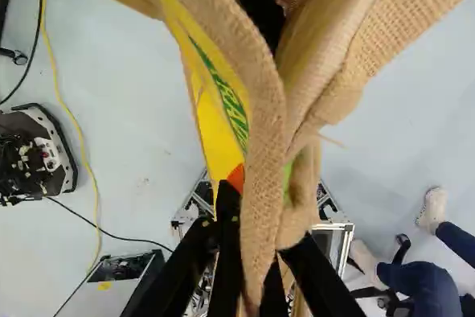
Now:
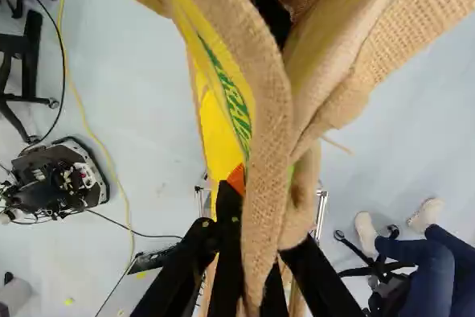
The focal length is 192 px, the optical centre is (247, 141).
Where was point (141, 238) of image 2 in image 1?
[110, 239]
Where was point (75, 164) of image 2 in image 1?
[36, 139]
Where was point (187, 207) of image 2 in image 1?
[170, 210]
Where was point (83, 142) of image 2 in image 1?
[52, 112]
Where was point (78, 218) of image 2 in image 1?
[34, 207]
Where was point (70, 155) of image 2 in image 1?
[31, 127]
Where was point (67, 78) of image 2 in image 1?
[41, 28]
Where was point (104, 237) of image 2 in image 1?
[64, 232]
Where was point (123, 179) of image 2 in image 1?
[96, 166]
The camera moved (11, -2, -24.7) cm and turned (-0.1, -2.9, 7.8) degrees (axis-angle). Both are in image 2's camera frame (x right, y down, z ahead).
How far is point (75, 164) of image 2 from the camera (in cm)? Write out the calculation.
Same point in image 1: (36, 139)
Lens distortion: too large to triangulate
Depth by eye: about 129.7 cm
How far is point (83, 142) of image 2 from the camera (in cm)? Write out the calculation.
Same point in image 1: (52, 112)
Lens distortion: too large to triangulate
Depth by eye: about 139.2 cm
